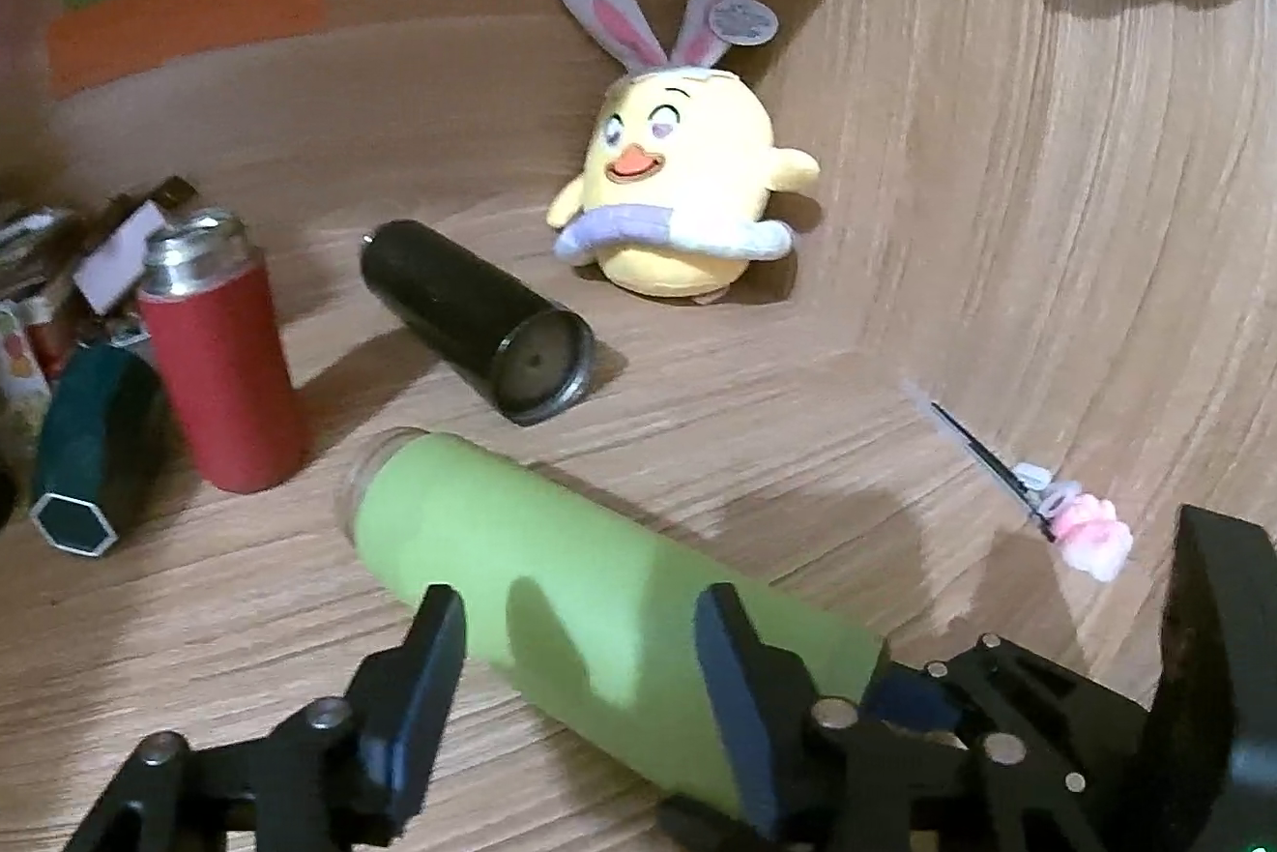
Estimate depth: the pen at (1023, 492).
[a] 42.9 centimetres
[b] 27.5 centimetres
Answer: b
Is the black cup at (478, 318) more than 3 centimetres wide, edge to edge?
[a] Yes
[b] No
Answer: a
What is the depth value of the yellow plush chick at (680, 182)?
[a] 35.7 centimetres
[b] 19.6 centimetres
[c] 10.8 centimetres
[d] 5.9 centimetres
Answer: a
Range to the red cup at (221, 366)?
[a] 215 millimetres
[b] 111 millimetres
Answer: a
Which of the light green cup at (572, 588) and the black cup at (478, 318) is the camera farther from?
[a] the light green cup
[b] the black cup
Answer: b
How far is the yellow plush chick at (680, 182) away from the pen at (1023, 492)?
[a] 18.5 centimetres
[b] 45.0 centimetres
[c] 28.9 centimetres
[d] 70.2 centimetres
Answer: c
